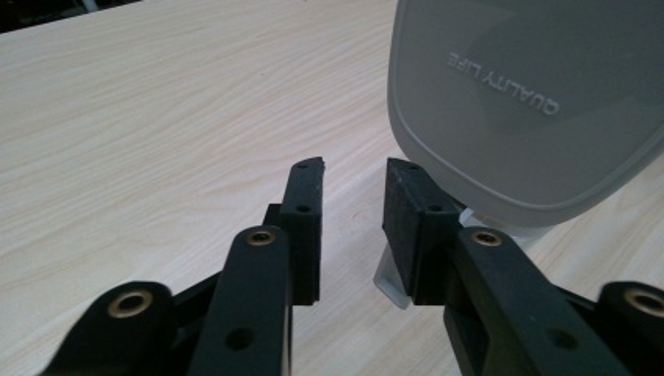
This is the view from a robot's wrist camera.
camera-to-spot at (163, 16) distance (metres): 0.404
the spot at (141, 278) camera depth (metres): 0.199
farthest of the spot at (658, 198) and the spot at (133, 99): spot at (133, 99)
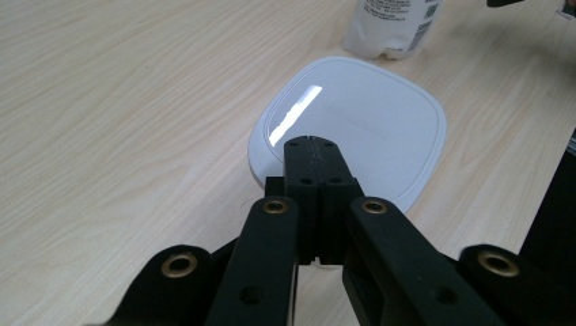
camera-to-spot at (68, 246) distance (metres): 0.209
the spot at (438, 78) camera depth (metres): 0.311
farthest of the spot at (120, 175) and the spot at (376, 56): spot at (376, 56)
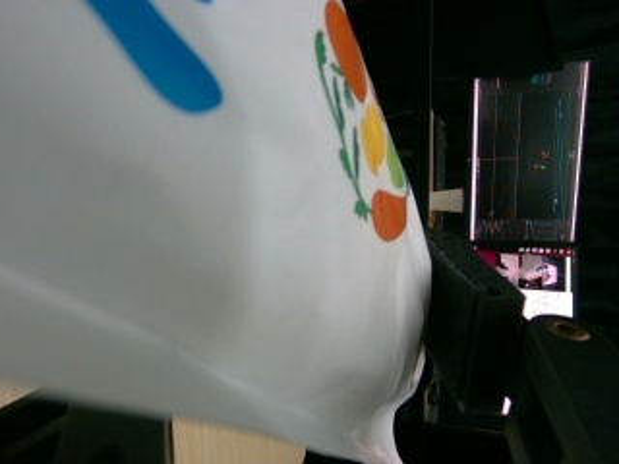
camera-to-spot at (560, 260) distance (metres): 1.492
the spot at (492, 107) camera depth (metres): 1.384
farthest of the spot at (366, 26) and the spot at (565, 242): spot at (366, 26)
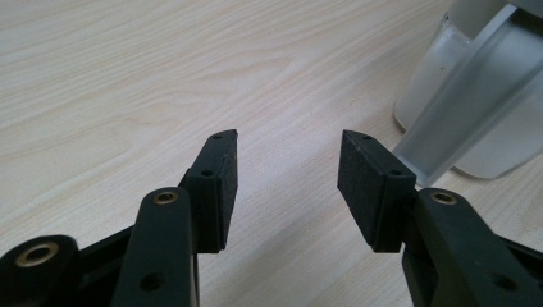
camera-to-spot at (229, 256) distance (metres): 0.132
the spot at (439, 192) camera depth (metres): 0.072
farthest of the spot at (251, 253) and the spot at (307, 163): spot at (307, 163)
